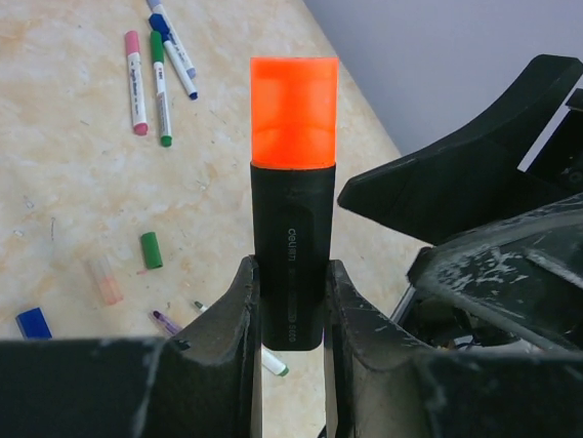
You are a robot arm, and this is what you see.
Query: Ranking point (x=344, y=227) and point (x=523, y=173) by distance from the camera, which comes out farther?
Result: point (x=344, y=227)
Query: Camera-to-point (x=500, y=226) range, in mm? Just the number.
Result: 116
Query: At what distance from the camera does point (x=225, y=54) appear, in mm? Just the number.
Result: 520
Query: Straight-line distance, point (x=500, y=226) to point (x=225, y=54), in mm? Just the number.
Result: 481
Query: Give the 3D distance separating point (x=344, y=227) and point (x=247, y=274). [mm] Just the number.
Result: 429
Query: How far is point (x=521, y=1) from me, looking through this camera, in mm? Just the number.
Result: 607
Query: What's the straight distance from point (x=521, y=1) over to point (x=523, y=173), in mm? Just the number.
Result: 584
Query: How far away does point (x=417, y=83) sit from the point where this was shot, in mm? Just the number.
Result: 734
